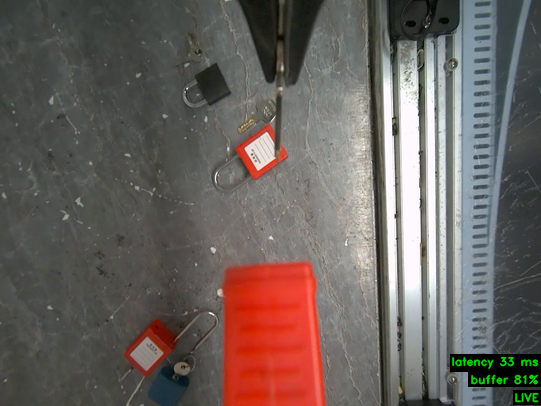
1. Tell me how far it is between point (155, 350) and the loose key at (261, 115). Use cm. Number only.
29
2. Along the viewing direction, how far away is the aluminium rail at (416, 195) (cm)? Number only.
26
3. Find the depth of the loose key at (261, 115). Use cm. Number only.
26
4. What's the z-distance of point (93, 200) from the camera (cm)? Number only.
28
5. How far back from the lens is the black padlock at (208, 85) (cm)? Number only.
25
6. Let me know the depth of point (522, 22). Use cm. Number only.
23
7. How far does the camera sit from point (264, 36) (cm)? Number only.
7
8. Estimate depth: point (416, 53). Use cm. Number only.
25
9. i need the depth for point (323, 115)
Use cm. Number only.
26
